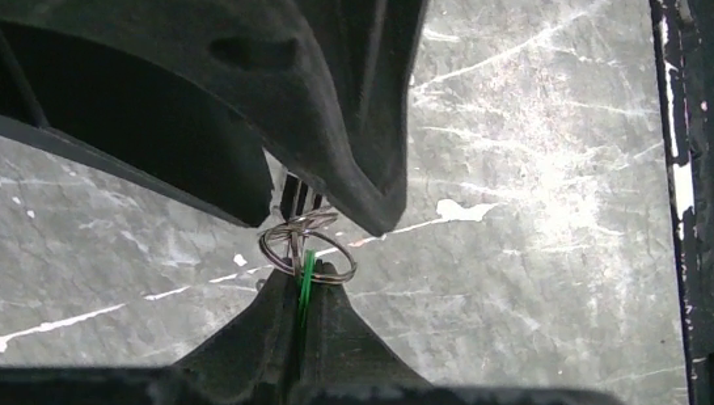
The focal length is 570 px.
Prompt: Estimate how far point 292,71 lies from point 461,173 in the physical scene.
Response: 27.5 cm.

Prompt: depth of point 292,71
Response: 6.0 cm.

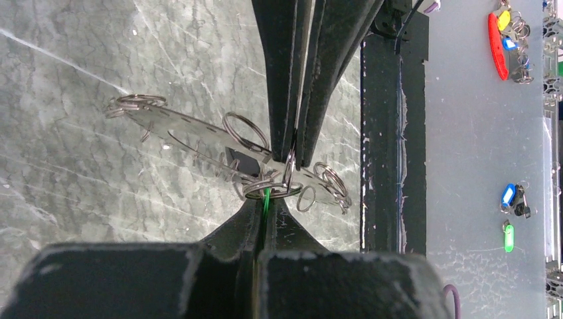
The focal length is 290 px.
Prompt: Estimate how far point 421,76 lies from point 406,89 in the physical scene.
Response: 3.8 cm.

Prompt: depth of point 406,89
Response: 38.9 cm.

